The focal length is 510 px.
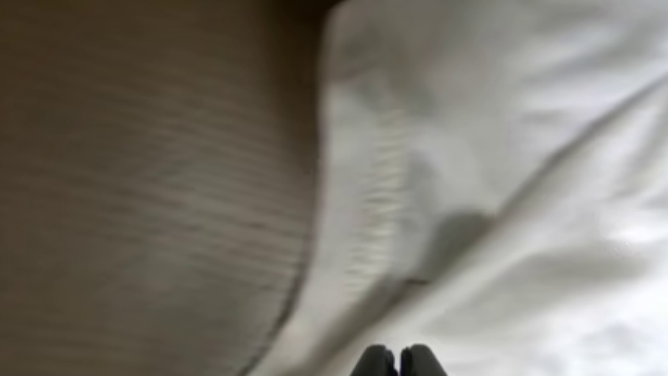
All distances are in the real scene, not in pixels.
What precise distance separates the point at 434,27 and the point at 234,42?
0.050 metres

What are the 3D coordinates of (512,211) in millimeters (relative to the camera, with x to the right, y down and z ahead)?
(53, 7, 146)

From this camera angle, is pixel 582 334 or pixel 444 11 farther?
pixel 582 334

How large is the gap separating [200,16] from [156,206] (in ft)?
0.173

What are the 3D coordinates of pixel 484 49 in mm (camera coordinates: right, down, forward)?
(39, -36, 128)

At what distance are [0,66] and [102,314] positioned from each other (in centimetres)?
7.2

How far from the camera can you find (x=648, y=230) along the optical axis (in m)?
0.148

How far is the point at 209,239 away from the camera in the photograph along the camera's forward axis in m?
0.150

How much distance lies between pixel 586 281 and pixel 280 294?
0.096 m

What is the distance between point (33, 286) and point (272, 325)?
0.222 feet

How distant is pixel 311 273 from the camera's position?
0.499ft

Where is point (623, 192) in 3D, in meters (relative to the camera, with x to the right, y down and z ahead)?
(0.087, 0.001, 0.143)

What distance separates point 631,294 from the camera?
156 millimetres

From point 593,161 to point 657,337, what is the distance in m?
0.076

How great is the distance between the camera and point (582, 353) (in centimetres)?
16.4

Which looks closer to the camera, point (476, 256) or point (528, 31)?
point (528, 31)

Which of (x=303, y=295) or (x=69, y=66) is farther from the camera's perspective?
(x=303, y=295)

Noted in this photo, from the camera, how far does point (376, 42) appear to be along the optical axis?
12.8 centimetres

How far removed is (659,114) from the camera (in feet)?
0.443

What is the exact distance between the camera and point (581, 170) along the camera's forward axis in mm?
141

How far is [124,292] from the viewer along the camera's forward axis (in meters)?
0.156
